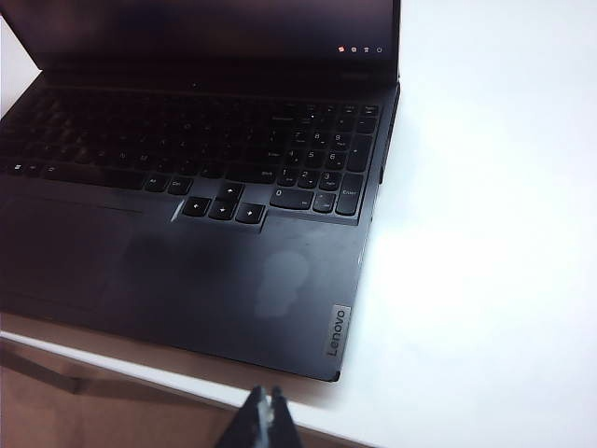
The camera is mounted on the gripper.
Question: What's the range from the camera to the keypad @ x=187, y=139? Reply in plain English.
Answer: Around 0.342 m.

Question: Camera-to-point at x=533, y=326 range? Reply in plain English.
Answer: It's about 0.240 m away.

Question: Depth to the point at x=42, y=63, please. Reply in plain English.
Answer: It's about 0.428 m away.

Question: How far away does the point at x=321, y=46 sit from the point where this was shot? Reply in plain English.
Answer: The camera is 0.333 m from the point at x=321, y=46.

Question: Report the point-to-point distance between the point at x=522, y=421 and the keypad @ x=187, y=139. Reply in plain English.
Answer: My estimate is 0.293 m.

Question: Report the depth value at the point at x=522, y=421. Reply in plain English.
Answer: Roughly 0.215 m from the viewpoint.

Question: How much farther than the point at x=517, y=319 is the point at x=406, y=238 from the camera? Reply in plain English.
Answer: The point at x=406, y=238 sits 0.041 m further back.

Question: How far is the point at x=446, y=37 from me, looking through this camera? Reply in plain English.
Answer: I'd say 0.397 m.

